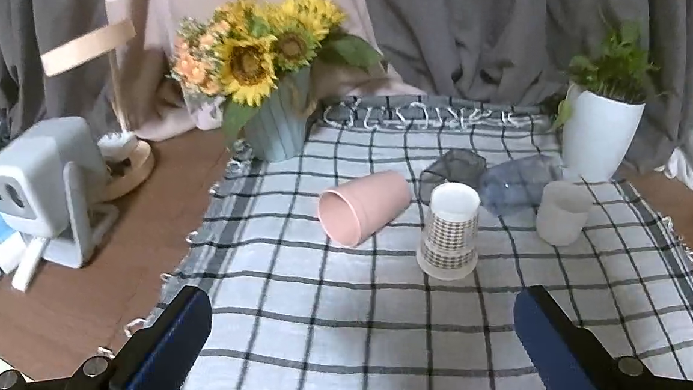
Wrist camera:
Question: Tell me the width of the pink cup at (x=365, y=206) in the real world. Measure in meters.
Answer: 0.068 m

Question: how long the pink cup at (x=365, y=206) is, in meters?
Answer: 0.119 m

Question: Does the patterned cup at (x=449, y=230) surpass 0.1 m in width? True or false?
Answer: False

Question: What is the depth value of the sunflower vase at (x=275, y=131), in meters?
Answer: 0.575 m

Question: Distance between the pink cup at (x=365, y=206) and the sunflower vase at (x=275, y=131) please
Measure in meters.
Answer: 0.239 m

